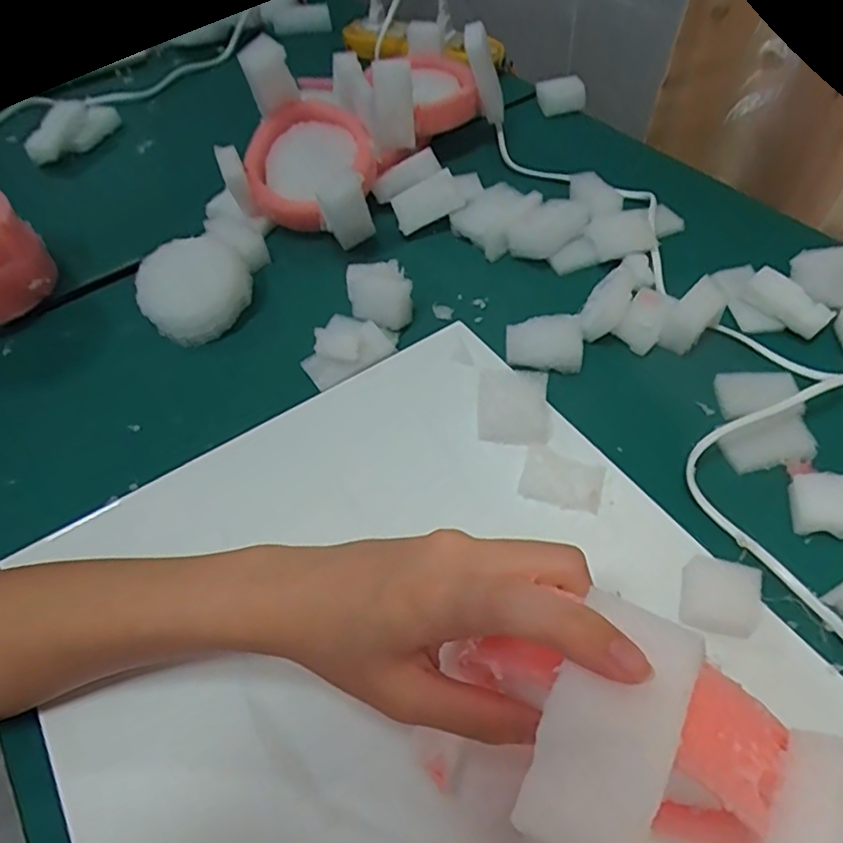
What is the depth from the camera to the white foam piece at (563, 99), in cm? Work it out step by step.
Edge pixels: (537, 101), (585, 91)
Actual span parallel to the image plane ~ 4.7 cm
Span in pixels = sqrt((585 - 537)**2 + (101 - 91)**2) = 49 px
Focal length ~ 620 px
Distance from the camera = focal length * actual span / span in pixels = 620 * 4.7 / 49 = 59.5 cm
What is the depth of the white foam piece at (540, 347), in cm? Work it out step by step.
Edge pixels: (505, 344), (583, 344)
Actual span parallel to the image plane ~ 4.9 cm
Span in pixels = 583 - 505 = 78 px
Distance from the camera = focal length * actual span / span in pixels = 620 * 4.9 / 78 = 38.9 cm
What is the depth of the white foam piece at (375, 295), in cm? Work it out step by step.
Edge pixels: (392, 259), (392, 331)
Actual span parallel to the image plane ~ 5.0 cm
Span in pixels = 331 - 259 = 72 px
Distance from the camera = focal length * actual span / span in pixels = 620 * 5.0 / 72 = 43.1 cm
